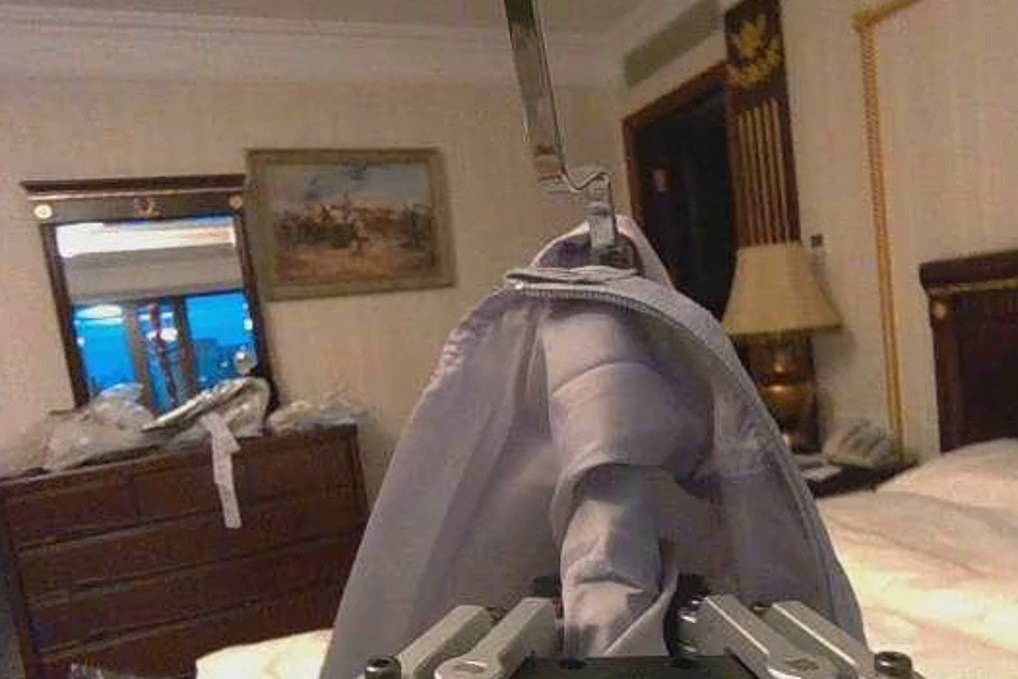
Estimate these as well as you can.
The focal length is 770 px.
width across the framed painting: 0.8 m
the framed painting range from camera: 3.3 m
